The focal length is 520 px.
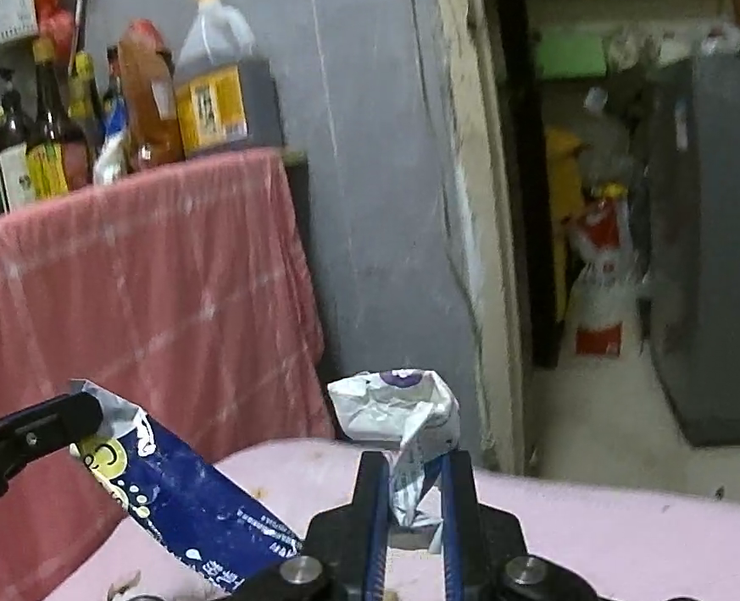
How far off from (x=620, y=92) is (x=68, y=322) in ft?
4.886

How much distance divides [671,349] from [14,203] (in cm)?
138.2

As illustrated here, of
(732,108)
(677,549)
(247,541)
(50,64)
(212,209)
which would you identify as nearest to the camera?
(247,541)

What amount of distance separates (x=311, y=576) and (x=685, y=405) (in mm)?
1139

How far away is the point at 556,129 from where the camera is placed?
1.458 metres

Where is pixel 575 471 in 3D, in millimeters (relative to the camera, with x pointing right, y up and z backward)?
(454, -377, -1052)

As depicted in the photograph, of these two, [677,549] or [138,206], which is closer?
[677,549]

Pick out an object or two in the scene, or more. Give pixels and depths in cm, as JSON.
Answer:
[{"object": "table", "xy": [674, 546], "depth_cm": 22.7}, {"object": "crumpled white wrapper", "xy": [396, 415], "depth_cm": 14.1}]

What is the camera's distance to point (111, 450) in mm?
205

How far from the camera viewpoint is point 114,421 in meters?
0.211

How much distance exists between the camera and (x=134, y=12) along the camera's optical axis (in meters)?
0.726

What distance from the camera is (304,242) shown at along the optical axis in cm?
74.1

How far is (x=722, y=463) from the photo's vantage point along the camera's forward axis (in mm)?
910

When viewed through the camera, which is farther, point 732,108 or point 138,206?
point 732,108

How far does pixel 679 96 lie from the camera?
33.18 inches

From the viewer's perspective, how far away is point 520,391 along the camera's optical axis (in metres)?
0.749

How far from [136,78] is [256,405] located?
17.53 inches

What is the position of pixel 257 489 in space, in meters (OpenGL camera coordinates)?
(-0.084, -0.136, -0.357)
